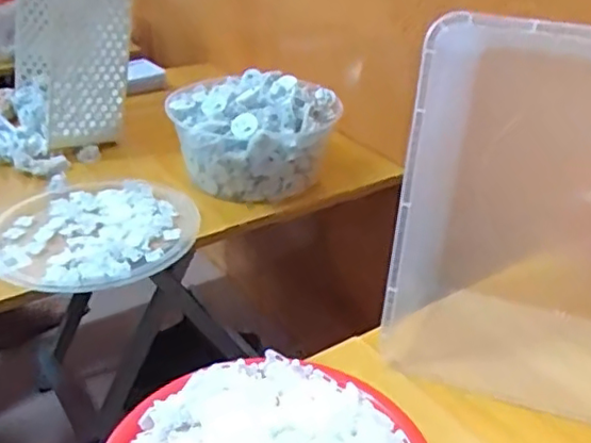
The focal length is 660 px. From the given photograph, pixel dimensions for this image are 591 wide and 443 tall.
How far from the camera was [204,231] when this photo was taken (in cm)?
77.2

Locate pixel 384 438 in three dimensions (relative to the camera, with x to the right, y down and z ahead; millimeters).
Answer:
(64, 156, 477)

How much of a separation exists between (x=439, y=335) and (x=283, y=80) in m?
0.45

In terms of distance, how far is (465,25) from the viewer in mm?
498

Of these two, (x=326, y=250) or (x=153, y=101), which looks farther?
(x=326, y=250)

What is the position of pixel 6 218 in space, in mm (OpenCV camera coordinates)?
(-341, -3, 779)

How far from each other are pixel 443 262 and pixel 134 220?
35.1cm

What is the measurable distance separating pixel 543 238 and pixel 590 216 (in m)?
0.05

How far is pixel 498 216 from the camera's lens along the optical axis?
0.66 meters

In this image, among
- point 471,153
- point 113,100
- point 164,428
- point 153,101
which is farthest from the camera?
point 153,101

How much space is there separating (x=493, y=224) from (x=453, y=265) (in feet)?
0.21

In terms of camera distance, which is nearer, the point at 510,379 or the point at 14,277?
the point at 510,379

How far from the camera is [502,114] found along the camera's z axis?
0.62 metres

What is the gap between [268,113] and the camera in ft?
2.66

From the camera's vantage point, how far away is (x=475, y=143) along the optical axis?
0.64m

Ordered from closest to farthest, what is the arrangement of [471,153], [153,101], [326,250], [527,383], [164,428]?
[164,428], [527,383], [471,153], [153,101], [326,250]

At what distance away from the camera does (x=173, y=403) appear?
0.50 meters

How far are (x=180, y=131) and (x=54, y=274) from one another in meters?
0.27

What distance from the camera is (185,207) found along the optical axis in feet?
2.61

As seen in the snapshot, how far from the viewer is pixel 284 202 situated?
0.82 meters

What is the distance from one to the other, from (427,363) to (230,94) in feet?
1.53

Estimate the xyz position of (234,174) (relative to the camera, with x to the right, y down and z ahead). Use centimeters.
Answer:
(-7.6, -5.9, 82.7)

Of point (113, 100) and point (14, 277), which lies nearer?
point (14, 277)
